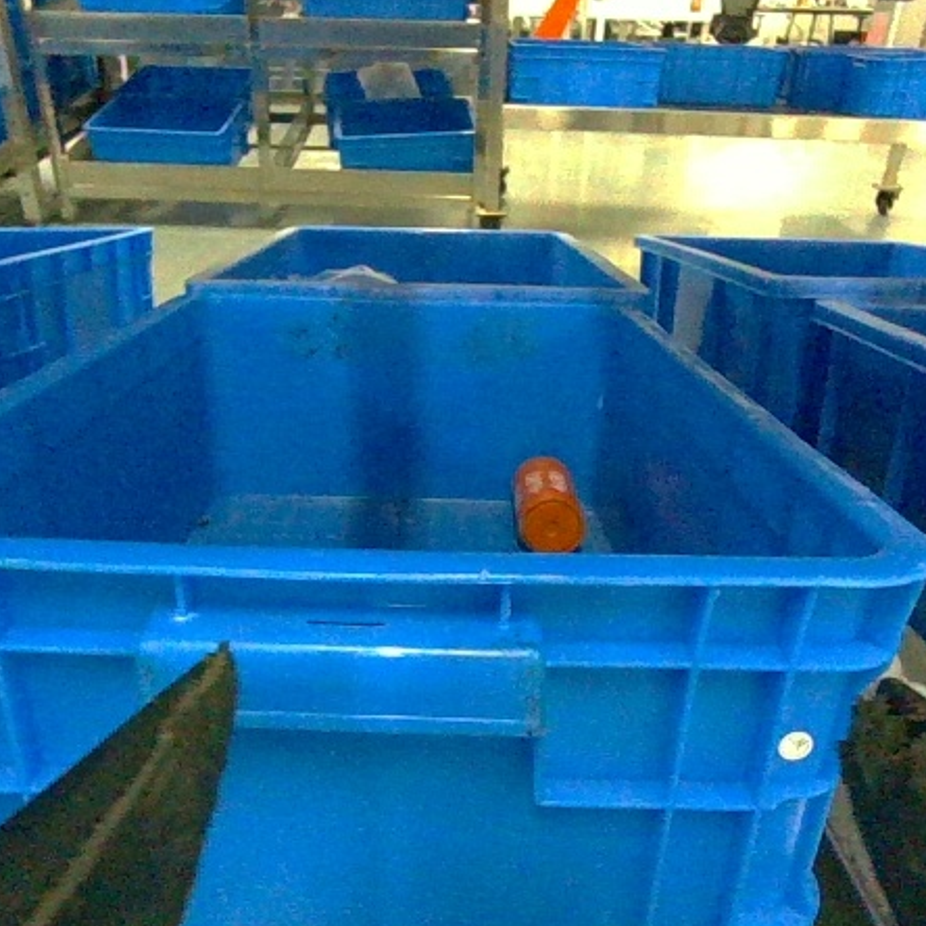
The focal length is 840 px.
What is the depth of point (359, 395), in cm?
61.6
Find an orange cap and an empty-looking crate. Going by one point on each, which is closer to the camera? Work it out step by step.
Orange cap: pixel (547, 509), depth: about 55.1 cm
Empty-looking crate: pixel (576, 745), depth: about 24.1 cm
Comparison: 24.1 < 55.1
Closer to the camera: empty-looking crate
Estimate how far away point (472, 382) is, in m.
0.61
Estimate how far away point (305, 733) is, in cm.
23.7
